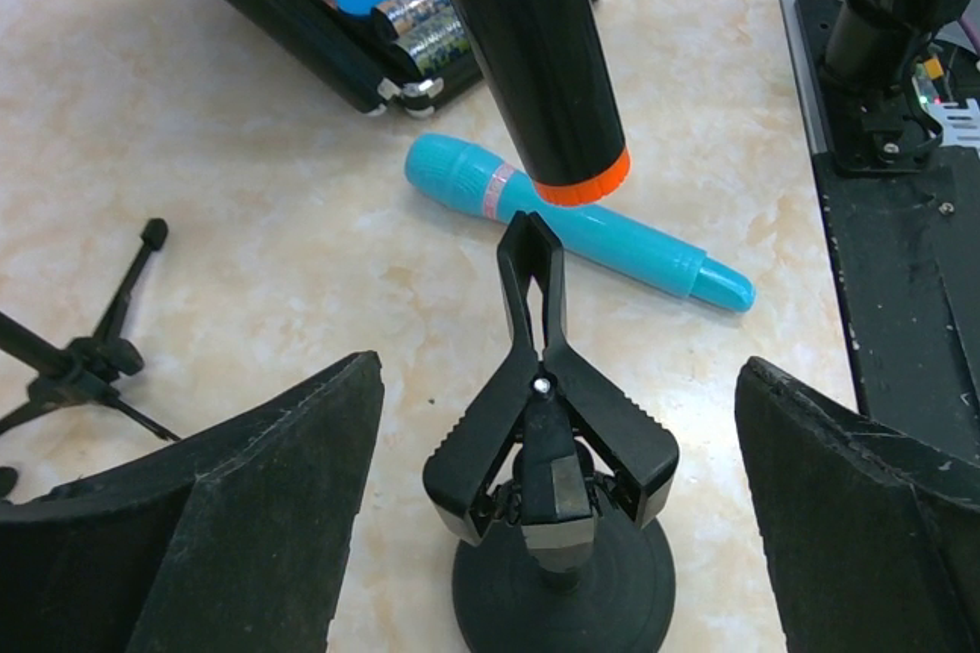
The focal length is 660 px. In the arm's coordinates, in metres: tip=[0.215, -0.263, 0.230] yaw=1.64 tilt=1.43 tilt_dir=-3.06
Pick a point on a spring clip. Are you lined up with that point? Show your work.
Spring clip: pixel (550, 426)
Spot straight below the gripper: (551, 374)
Error right in the picture ≈ 0.000 m
Error up in the picture ≈ -0.015 m
Picture right, in the arm's axes = (cos(yaw), sin(yaw)) = (cos(1.64), sin(1.64)) = (-0.069, 0.998)
Picture up, in the arm's axes = (-sin(yaw), cos(yaw)) = (-0.998, -0.069)
Move = error right × picture right + error up × picture up = 0.000 × (-0.069, 0.998) + (-0.015) × (-0.998, -0.069) = (0.015, 0.001) m
Goal = tip + move = (0.215, -0.263) + (0.015, 0.001) = (0.230, -0.262) m
Distance to move = √(0.015² + 0.001²) = 0.015 m
Lined up (within 0.02 m)? 0.015 < 0.02, so yes
